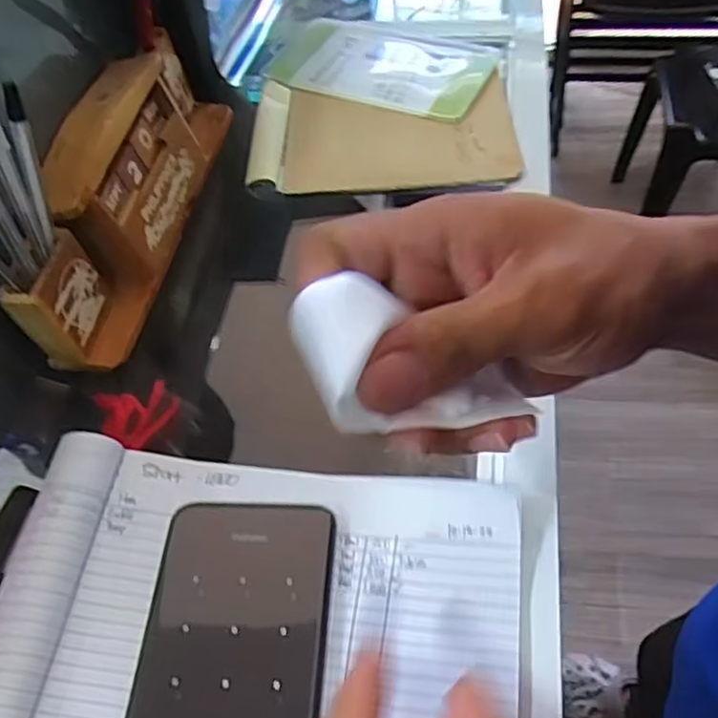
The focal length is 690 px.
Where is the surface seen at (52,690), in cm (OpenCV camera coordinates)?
(-12.6, 13.6, 29.0)

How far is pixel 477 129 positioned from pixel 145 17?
22.5 cm

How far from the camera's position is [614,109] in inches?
81.24

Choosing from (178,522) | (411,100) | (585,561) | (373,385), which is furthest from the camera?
(585,561)

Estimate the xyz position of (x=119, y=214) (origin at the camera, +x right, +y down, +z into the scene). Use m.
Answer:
(-0.136, -0.083, 0.401)

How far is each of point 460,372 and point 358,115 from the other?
339 mm

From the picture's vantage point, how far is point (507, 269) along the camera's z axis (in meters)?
0.211

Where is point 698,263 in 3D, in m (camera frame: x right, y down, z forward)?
(0.122, -0.035, 0.242)

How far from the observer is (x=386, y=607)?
0.299 m

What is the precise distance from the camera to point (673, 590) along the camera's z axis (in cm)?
133.0

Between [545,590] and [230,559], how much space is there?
0.142 m

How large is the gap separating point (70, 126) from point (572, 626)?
1250 millimetres

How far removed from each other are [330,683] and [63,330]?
0.225 m

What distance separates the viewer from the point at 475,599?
0.966ft

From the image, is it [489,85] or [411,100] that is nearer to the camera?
[489,85]

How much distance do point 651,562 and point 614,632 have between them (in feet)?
0.549

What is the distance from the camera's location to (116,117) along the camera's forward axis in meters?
0.405

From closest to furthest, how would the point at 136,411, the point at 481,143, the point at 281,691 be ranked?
1. the point at 281,691
2. the point at 136,411
3. the point at 481,143

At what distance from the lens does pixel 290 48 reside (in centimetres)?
56.9

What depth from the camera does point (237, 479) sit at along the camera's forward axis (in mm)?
341

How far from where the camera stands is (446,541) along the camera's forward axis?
1.017ft

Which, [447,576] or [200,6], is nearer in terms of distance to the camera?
[447,576]

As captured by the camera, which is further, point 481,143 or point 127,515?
point 481,143
